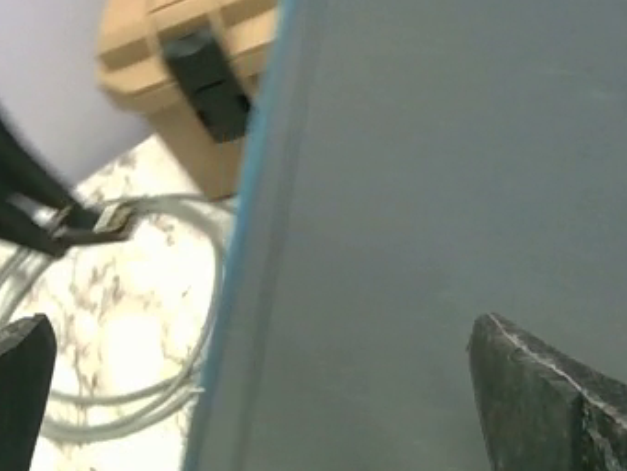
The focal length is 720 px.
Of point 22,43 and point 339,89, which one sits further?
point 22,43

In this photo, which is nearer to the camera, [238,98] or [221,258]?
[238,98]

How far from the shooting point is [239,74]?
58.6 cm

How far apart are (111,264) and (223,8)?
1.003 ft

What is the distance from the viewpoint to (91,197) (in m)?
0.825

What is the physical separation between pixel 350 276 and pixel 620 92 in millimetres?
104

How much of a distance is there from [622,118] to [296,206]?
0.111 metres

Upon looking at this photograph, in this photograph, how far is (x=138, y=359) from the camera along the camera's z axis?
25.55 inches

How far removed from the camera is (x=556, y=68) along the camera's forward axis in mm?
250

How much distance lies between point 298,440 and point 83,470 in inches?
17.86

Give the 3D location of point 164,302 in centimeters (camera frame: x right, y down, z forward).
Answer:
(-14.2, 6.4, 68.2)

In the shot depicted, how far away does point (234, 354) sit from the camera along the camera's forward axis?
234 mm

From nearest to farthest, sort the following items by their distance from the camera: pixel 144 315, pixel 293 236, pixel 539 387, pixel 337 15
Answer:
pixel 539 387 → pixel 293 236 → pixel 337 15 → pixel 144 315

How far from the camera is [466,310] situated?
8.26 inches

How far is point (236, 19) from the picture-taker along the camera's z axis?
1.886 ft

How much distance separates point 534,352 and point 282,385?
0.376ft

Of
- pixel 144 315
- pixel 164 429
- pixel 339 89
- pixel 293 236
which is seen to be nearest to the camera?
pixel 293 236

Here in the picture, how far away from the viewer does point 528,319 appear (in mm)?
200

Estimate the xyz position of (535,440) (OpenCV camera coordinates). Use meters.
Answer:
(0.034, 0.031, 0.110)

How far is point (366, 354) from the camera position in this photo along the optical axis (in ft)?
0.702

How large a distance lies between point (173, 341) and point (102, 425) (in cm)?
9.5

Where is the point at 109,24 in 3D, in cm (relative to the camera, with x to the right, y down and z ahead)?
(-17.2, -17.7, 59.9)

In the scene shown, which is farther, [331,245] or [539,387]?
[331,245]
